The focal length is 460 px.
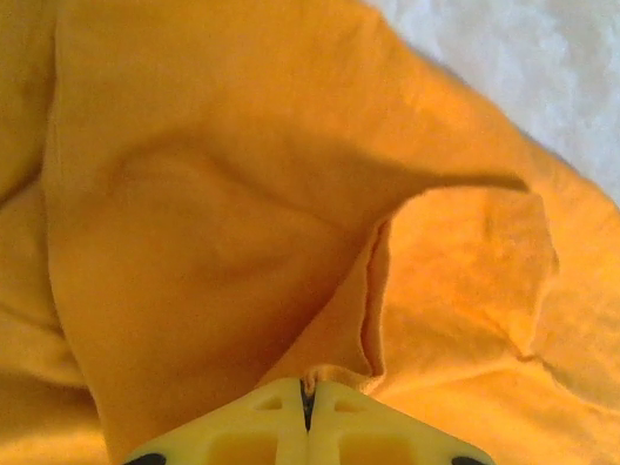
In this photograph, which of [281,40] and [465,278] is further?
[465,278]

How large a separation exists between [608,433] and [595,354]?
0.197 feet

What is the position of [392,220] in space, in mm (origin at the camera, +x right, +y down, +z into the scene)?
(31, -5, 174)

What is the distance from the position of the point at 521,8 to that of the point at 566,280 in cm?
13.8

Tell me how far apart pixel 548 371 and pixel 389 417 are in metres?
0.194

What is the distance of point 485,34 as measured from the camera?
214mm

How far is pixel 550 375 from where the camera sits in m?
0.231

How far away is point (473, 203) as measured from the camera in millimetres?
198

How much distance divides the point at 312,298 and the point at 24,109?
10.3 cm

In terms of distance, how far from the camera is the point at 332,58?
16.6cm

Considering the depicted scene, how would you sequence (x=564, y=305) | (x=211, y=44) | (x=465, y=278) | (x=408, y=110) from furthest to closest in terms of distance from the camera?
(x=564, y=305), (x=465, y=278), (x=408, y=110), (x=211, y=44)

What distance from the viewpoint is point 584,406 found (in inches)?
10.10

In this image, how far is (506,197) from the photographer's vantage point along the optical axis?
0.205 metres

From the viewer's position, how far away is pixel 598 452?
273 mm

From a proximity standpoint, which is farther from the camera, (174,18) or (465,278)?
(465,278)

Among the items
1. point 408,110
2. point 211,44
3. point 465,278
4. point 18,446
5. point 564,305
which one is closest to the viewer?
point 18,446

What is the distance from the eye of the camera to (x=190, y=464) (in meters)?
0.062

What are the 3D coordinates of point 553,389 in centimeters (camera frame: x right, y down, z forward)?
(12.7, 8.2, 23.8)

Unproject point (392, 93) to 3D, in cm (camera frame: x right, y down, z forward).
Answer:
(3.1, -5.3, 17.6)

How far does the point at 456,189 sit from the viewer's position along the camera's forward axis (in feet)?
0.629

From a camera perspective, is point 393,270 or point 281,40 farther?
point 393,270

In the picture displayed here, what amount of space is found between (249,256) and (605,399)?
0.782 feet

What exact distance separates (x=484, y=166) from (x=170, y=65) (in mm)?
135
